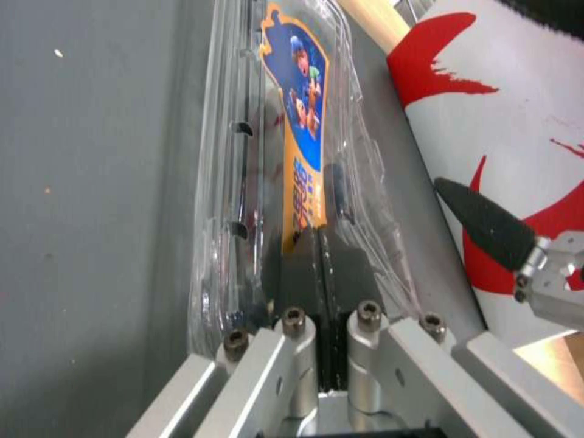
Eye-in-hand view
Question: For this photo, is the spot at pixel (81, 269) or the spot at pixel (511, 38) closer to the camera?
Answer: the spot at pixel (81, 269)

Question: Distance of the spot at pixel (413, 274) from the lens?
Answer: about 8.9 in

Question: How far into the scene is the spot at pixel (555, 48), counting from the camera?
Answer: about 9.6 in

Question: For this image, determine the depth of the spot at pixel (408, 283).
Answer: about 8.5 in

